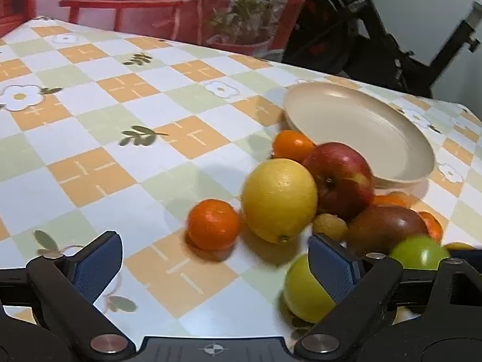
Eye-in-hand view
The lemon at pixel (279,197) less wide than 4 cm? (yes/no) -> no
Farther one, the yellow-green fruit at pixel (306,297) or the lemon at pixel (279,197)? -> The farther one is the lemon.
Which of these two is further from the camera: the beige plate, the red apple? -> The beige plate, I'd say.
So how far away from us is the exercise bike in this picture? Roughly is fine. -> 140 cm.
